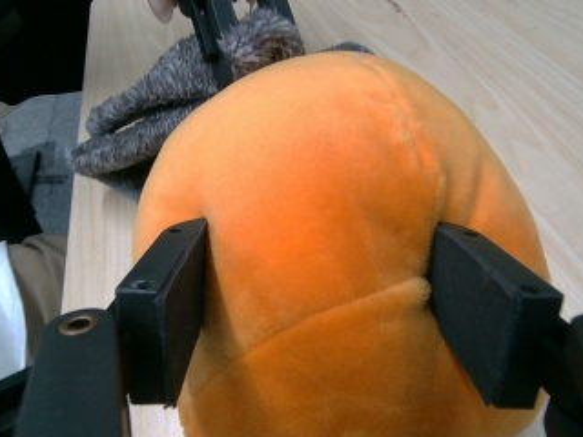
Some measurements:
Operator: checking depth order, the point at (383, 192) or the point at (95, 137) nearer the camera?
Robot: The point at (383, 192).
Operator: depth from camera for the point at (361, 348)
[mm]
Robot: 82 millimeters.
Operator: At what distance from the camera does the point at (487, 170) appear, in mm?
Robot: 99 millimeters.
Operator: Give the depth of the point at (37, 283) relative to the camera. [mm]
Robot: 281 millimeters.
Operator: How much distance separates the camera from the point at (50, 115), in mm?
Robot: 1444 millimeters.
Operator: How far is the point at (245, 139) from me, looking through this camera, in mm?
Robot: 90 millimeters.
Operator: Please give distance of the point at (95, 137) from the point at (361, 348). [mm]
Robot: 190 millimeters.
